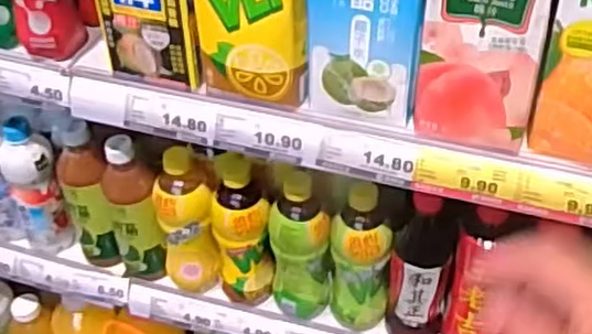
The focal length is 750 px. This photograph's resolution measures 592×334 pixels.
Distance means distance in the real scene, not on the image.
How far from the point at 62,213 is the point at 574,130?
0.619m

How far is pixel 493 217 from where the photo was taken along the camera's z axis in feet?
2.373

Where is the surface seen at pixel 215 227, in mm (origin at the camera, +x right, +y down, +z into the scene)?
(-87, 65, 827)

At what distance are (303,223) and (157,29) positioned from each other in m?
0.255

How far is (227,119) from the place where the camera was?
69.3cm

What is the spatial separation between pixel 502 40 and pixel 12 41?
0.478m

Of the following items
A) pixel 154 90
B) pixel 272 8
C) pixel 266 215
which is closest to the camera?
pixel 272 8

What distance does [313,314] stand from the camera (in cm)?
88.3

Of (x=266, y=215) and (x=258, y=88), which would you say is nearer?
(x=258, y=88)

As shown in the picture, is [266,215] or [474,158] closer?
[474,158]

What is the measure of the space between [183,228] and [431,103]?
346 millimetres

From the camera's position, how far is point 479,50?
580 mm

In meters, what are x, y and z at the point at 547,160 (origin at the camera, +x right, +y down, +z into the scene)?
(0.213, -0.006, 0.627)

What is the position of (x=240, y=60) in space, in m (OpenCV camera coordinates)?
(-0.048, -0.094, 0.654)

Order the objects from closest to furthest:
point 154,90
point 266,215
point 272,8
point 272,8
point 154,90
point 266,215

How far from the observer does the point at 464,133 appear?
2.089 ft

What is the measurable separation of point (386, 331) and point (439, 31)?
405mm

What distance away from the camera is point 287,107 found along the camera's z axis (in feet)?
2.218

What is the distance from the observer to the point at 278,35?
0.632m

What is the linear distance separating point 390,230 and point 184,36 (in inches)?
11.52

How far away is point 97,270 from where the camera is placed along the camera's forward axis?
0.952 meters

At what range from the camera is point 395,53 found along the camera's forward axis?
0.614 m
